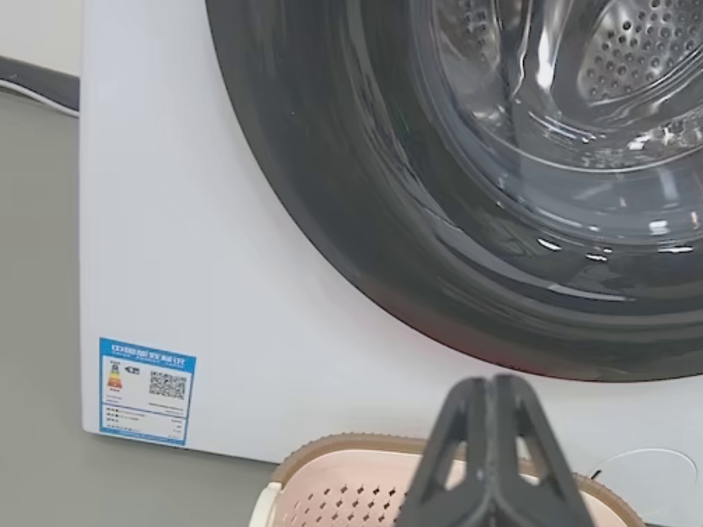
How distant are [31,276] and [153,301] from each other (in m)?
0.277

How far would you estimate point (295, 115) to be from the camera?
36.9 centimetres

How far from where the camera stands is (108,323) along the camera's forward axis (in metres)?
0.497

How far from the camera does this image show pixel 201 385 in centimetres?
52.5

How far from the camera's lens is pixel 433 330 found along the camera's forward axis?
441 millimetres

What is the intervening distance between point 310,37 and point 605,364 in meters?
0.272

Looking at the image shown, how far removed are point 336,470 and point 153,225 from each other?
7.61 inches

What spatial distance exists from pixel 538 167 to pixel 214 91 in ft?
0.609

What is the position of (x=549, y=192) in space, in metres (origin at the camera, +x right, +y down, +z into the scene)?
(0.120, -0.044, 0.406)

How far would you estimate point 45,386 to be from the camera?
0.611m

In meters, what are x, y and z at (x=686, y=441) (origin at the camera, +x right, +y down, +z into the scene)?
(0.278, 0.150, 0.524)

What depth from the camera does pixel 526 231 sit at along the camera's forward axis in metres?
0.408

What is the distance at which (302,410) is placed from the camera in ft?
1.751

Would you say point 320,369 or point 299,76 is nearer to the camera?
point 299,76

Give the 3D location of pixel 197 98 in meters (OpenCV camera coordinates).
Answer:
(-0.079, -0.087, 0.388)

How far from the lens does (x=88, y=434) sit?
0.580 m

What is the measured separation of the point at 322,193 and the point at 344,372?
16.3 centimetres

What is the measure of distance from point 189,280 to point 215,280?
17mm

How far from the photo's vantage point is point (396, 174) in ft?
1.277

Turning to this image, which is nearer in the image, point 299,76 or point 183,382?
point 299,76
